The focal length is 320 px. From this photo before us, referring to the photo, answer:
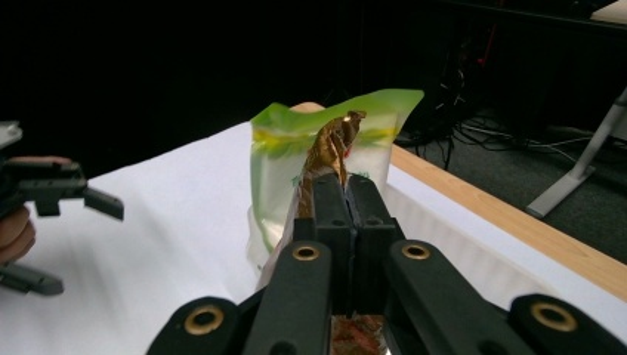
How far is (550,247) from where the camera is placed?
388mm

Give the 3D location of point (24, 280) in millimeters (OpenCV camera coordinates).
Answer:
(-213, 76, 236)

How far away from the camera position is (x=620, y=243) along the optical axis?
118.3 centimetres

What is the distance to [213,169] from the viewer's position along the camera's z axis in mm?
498

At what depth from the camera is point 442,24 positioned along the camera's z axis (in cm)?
136.8

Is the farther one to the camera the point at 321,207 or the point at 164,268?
the point at 164,268

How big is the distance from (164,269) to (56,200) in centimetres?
12.4

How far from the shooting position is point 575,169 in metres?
1.416

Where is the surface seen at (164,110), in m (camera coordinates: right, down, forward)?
(-0.525, -0.239, 1.137)

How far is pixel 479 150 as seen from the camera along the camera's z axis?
5.498 feet

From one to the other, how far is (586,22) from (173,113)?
4.085 feet

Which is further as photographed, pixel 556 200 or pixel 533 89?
pixel 533 89

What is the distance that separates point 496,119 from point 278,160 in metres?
1.989

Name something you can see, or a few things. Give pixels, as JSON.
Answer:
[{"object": "brown snack bag", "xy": [329, 148]}]

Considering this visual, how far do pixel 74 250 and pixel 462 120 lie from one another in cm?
195.1

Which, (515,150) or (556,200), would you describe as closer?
(556,200)

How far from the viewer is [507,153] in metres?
1.646

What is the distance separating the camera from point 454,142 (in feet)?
5.677
